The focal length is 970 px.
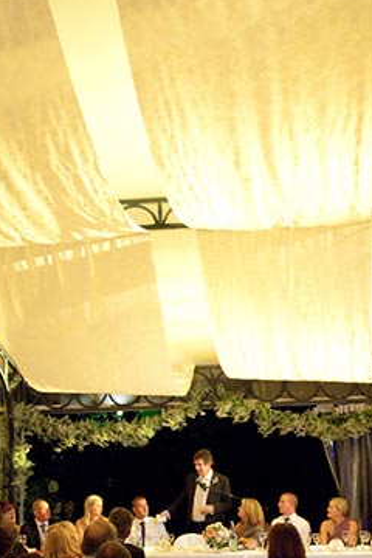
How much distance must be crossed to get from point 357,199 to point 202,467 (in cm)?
518

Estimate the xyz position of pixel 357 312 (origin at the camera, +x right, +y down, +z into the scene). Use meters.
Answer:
(1.32, 0.26, 7.45)

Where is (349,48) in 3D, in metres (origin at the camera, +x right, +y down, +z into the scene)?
(0.74, -1.05, 4.40)

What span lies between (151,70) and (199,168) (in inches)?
26.6

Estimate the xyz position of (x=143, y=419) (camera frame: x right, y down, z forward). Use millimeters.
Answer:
(-508, 1676, 11635)

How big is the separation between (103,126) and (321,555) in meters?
4.38

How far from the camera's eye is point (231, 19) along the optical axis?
4.28m

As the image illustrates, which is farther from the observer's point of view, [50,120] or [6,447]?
[6,447]

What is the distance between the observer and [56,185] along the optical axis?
5.28 m

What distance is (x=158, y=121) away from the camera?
4802 mm

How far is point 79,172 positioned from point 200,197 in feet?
2.19

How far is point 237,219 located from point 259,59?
1.28 meters

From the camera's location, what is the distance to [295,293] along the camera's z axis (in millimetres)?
7257

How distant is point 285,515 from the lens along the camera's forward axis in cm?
953

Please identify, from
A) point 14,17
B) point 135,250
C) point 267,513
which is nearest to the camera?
point 14,17

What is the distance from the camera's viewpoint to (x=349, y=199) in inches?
210

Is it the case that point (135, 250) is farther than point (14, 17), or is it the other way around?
point (135, 250)

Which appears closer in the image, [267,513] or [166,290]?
[166,290]

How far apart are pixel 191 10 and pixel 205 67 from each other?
0.34m

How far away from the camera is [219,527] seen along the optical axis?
9.27 m

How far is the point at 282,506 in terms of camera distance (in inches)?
374

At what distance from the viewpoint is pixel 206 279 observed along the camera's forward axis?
7378 millimetres

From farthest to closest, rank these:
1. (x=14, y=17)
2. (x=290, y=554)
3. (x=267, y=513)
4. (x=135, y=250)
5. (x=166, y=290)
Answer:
(x=267, y=513) → (x=166, y=290) → (x=135, y=250) → (x=290, y=554) → (x=14, y=17)
